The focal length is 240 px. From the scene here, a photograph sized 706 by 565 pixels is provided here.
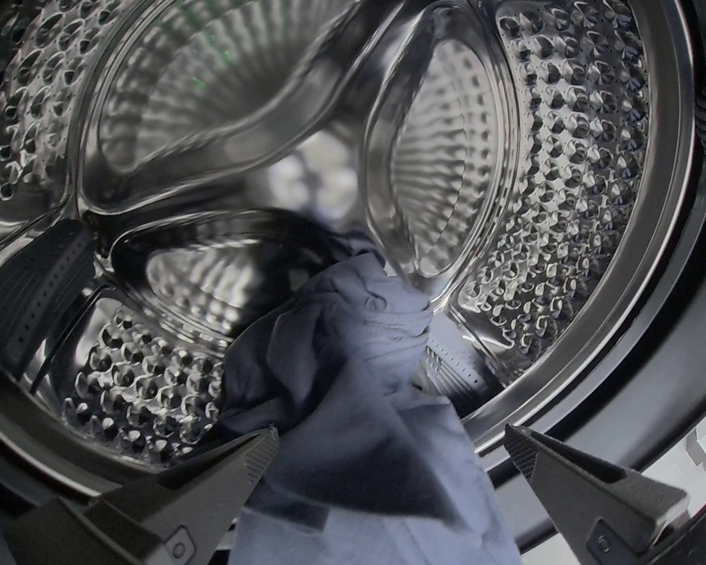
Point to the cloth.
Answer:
(357, 400)

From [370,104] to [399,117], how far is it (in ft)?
0.103

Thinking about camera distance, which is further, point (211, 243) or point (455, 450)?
point (211, 243)

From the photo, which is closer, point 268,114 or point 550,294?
point 268,114

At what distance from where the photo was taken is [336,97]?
0.172 m

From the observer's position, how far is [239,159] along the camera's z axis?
0.188 metres

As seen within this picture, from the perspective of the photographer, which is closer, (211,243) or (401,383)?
(401,383)

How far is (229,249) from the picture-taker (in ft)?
0.792

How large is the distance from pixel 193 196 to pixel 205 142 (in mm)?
51

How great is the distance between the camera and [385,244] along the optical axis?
270 mm

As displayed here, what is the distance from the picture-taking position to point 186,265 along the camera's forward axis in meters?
0.240

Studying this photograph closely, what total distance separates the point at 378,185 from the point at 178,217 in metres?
0.196

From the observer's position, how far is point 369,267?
23.7cm

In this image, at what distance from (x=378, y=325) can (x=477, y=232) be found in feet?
0.785

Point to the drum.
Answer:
(218, 120)

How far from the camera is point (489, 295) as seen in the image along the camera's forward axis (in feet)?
0.976

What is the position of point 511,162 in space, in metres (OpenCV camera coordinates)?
(0.194, -0.158, 0.251)

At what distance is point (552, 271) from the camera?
8.72 inches

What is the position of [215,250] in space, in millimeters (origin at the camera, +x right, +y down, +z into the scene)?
(-144, -36, 239)
